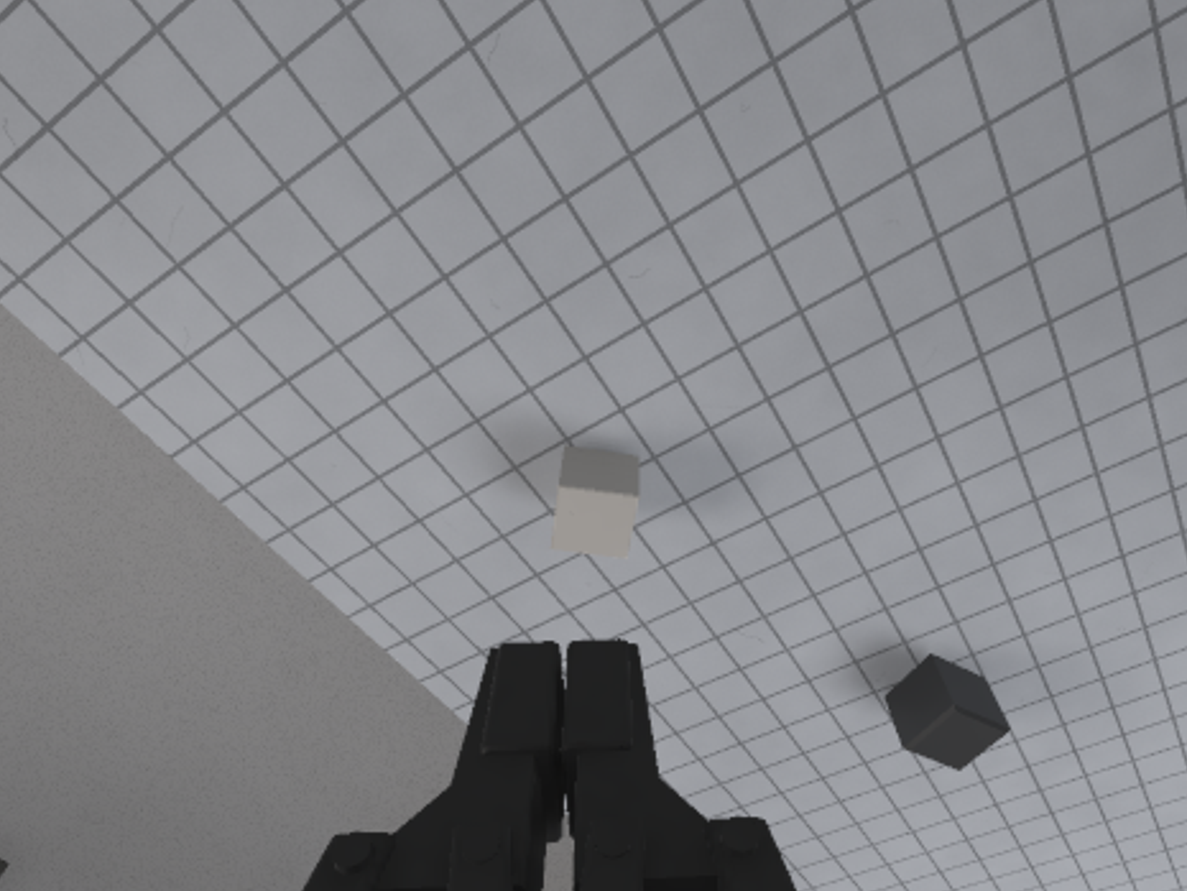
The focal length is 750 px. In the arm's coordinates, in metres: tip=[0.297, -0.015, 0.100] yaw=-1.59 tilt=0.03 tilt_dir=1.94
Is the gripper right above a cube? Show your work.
Cube: at (596, 501)
Going straight down, the gripper lands at: (595, 392)
Error right in the image ≈ 0.000 m
Error up in the image ≈ -0.023 m
Image right, in the arm's axes = (cos(yaw), sin(yaw)) = (cos(-1.59), sin(-1.59)) = (-0.019, -1.000)
Image up, in the arm's axes = (-sin(yaw), cos(yaw)) = (1.000, -0.019)
Move = error right × image right + error up × image up = 0.000 × (-0.019, -1.000) + (-0.023) × (1.000, -0.019) = (-0.023, 0.000) m
Goal = tip + move = (0.297, -0.015) + (-0.023, 0.000) = (0.274, -0.015) m
Length of the move = √((-0.023)² + 0.000²) = 0.023 m
Lined up (within 0.02 m)? 0.023 ≥ 0.02, so no
